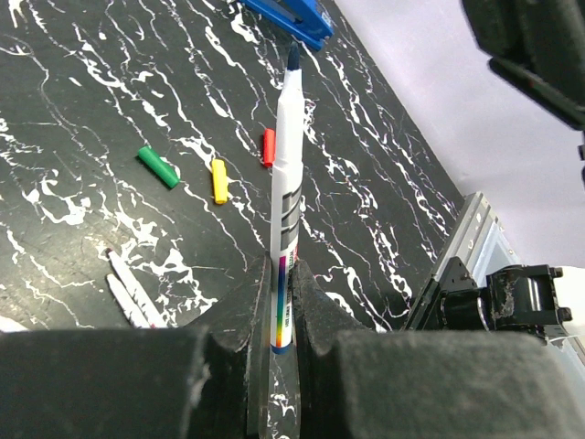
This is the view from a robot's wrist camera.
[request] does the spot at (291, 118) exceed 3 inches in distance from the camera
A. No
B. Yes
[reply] B
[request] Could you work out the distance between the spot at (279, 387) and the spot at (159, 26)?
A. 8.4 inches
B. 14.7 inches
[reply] B
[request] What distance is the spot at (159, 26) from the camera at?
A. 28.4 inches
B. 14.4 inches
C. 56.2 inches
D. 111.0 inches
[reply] B
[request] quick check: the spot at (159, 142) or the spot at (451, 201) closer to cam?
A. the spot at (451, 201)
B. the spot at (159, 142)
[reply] B
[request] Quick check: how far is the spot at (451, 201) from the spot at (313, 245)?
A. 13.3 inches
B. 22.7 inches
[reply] A
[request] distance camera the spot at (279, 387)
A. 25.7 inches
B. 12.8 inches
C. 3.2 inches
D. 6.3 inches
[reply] B
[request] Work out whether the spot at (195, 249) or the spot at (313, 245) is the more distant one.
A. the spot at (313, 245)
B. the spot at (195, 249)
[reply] A
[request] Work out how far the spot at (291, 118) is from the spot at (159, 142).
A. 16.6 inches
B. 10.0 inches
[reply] B
